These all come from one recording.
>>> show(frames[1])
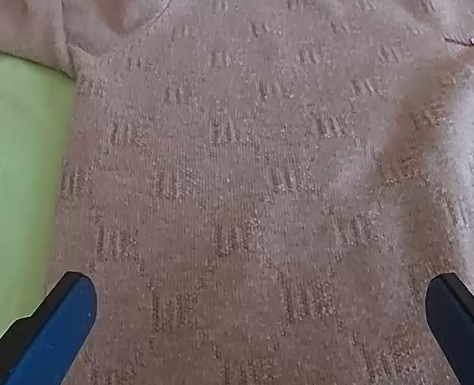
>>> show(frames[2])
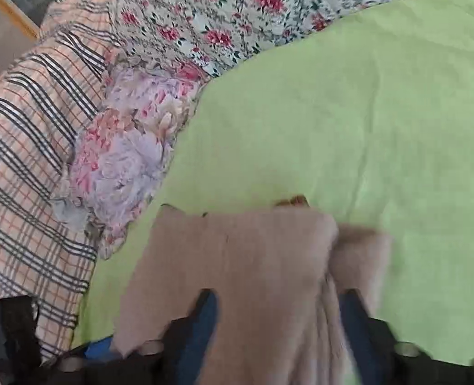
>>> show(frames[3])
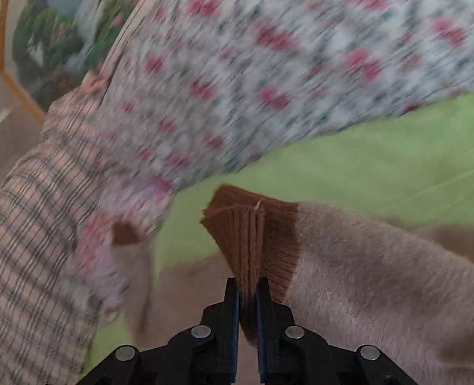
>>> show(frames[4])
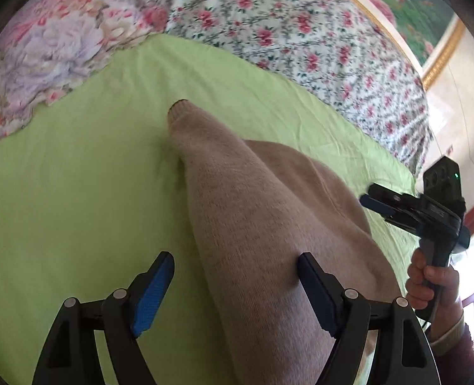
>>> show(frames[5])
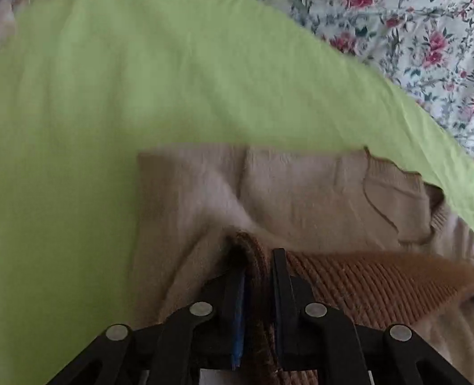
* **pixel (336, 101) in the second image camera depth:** 27.8 cm
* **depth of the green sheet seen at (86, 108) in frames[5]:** 14.5 cm
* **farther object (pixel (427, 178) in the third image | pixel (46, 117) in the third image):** pixel (46, 117) in the third image
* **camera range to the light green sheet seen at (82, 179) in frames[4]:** 13.2 cm
